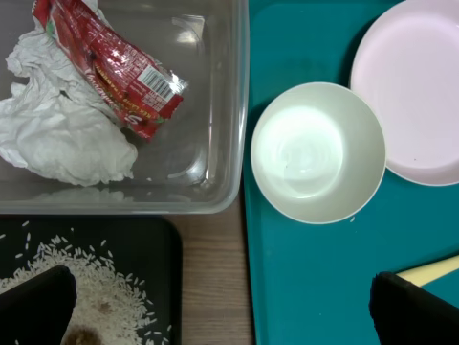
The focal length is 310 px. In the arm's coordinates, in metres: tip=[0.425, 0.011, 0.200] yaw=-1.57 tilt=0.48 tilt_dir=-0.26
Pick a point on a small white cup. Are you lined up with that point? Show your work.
Small white cup: at (316, 149)
Where the gripper would land: (193, 211)
Offset right in the picture ~ 0.119 m
Offset up in the picture ~ 0.061 m
Picture right, in the arm's axes = (cos(yaw), sin(yaw)) = (cos(-1.57), sin(-1.57)) = (0.001, -1.000)
Picture up, in the arm's axes = (-sin(yaw), cos(yaw)) = (1.000, 0.001)
Move = offset right * picture right + offset up * picture up = 0.119 * (0.001, -1.000) + 0.061 * (1.000, 0.001) = (0.061, -0.119) m
Target = tip + move = (0.425, 0.011) + (0.061, -0.119) = (0.486, -0.108) m
Length of the move = sqrt(0.061**2 + (-0.119)**2) = 0.134 m
Lined up (within 0.02 m)? 0.134 >= 0.02, so no
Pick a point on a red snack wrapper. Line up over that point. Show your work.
Red snack wrapper: at (141, 89)
Where the gripper would land: (193, 211)
Offset right in the picture ~ -0.047 m
Offset up in the picture ~ 0.105 m
Picture right, in the arm's axes = (cos(yaw), sin(yaw)) = (cos(-1.57), sin(-1.57)) = (0.001, -1.000)
Picture up, in the arm's axes = (-sin(yaw), cos(yaw)) = (1.000, 0.001)
Move = offset right * picture right + offset up * picture up = -0.047 * (0.001, -1.000) + 0.105 * (1.000, 0.001) = (0.105, 0.047) m
Target = tip + move = (0.425, 0.011) + (0.105, 0.047) = (0.530, 0.058) m
Length of the move = sqrt(0.105**2 + 0.047**2) = 0.115 m
Lined up before moving (within 0.02 m)? 0.115 >= 0.02, so no
